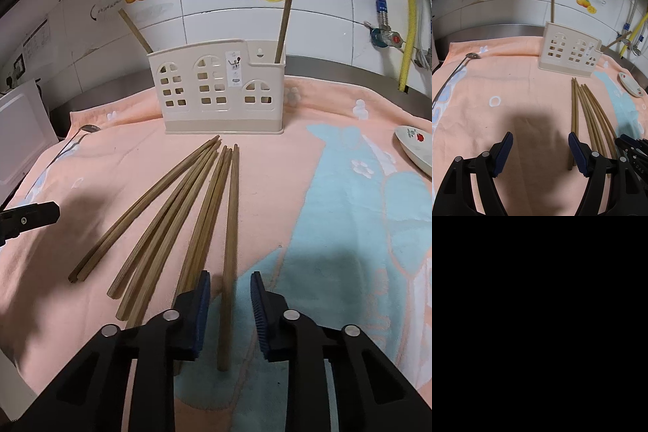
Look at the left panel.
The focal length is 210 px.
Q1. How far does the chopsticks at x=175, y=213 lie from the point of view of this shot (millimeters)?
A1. The chopsticks at x=175, y=213 sits about 187 millimeters away.

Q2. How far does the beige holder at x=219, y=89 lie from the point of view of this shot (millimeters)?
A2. The beige holder at x=219, y=89 sits about 242 millimeters away.

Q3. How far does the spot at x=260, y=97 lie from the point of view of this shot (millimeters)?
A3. The spot at x=260, y=97 sits about 239 millimeters away.

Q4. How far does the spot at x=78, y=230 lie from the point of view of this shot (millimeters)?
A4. The spot at x=78, y=230 sits about 190 millimeters away.

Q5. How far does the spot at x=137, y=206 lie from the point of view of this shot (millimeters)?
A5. The spot at x=137, y=206 sits about 194 millimeters away.

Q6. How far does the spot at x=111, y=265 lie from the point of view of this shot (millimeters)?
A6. The spot at x=111, y=265 sits about 154 millimeters away.

